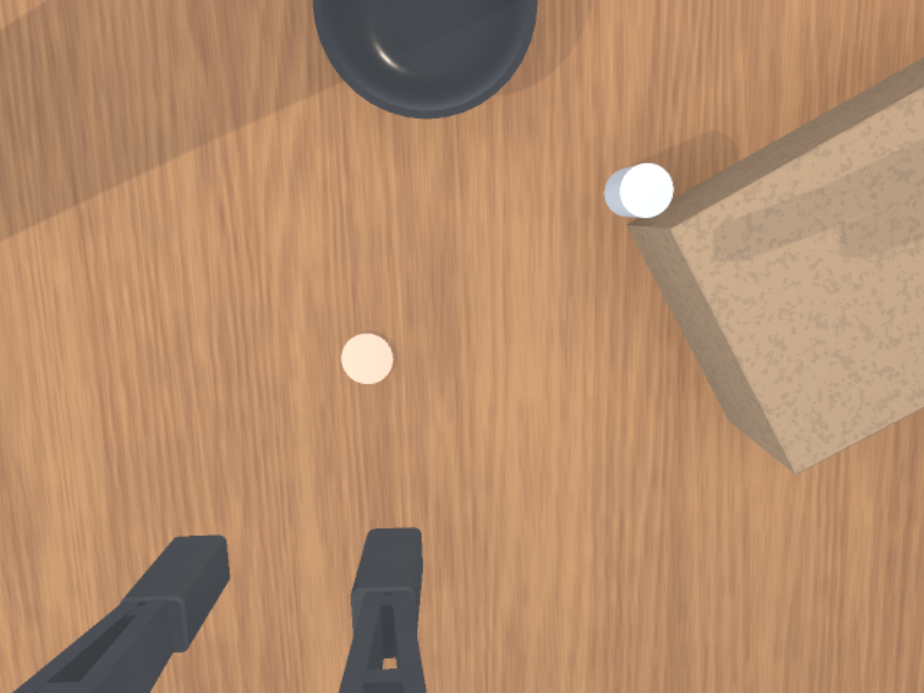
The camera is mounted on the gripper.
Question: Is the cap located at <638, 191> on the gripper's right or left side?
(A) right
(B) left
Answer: (A)

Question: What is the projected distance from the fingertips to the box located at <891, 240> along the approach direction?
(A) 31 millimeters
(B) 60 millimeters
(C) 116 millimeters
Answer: (C)

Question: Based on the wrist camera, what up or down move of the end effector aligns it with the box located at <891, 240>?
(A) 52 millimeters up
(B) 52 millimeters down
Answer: (A)

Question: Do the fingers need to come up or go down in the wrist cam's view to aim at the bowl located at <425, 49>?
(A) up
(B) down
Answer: (A)

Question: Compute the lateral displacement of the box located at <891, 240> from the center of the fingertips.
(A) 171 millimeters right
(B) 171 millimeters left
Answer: (A)

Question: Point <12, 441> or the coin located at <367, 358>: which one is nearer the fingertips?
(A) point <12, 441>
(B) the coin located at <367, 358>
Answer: (B)

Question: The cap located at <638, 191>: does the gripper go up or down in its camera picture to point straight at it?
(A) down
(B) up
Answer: (B)

